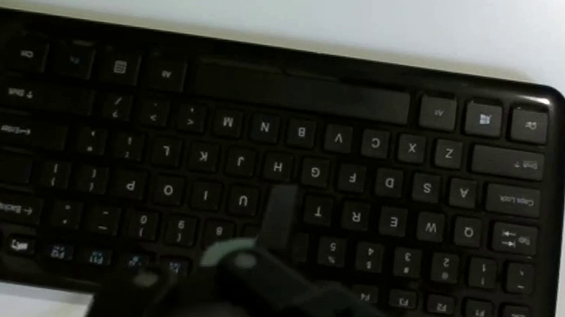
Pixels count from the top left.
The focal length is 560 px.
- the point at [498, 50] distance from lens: 29.3 centimeters
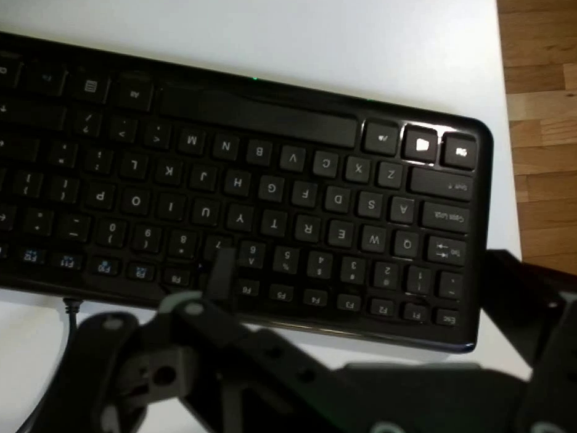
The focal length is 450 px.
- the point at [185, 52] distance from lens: 26.7 centimeters
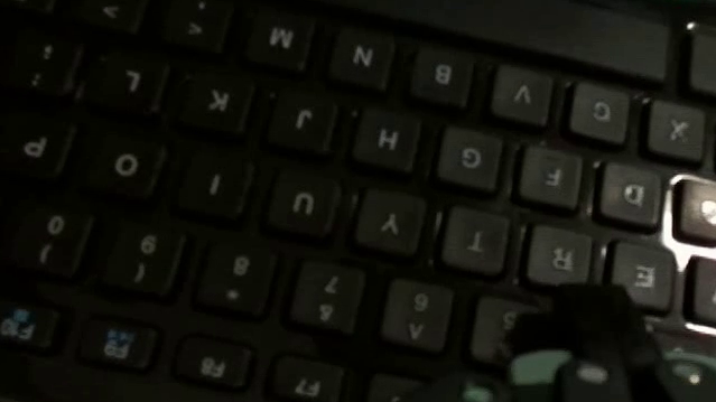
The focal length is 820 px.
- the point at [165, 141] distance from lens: 18.4 centimeters
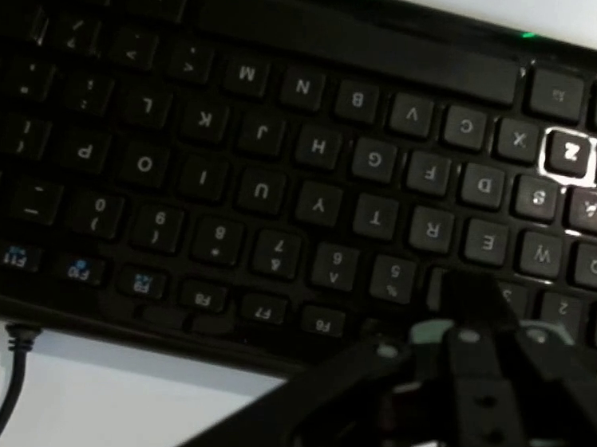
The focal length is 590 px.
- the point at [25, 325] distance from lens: 19.3 centimeters
